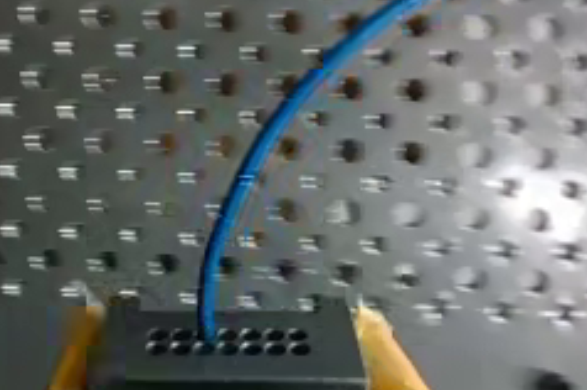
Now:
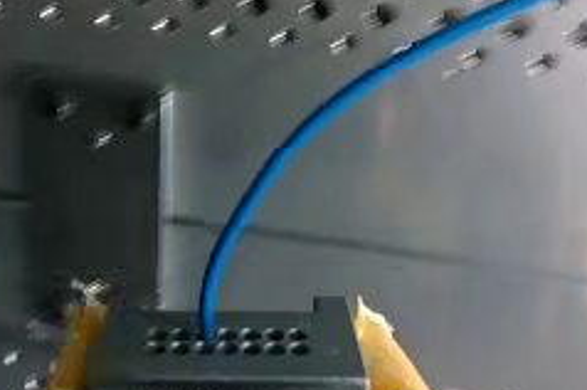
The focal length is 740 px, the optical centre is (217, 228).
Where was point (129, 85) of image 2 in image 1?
out of view
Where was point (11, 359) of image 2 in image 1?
out of view
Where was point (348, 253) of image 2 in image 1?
out of view
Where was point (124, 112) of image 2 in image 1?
out of view
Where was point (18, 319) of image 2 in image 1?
out of view
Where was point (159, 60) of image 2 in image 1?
out of view
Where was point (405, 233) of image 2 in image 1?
out of view
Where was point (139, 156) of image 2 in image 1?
out of view
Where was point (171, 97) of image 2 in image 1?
out of view
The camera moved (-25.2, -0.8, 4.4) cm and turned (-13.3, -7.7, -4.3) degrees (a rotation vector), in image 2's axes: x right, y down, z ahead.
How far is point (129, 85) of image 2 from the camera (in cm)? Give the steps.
Match in image 1: out of view, so can't triangulate
Depth ≈ 25.6 cm
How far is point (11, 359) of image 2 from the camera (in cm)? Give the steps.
Match in image 1: out of view, so can't triangulate
Depth ≈ 30.6 cm
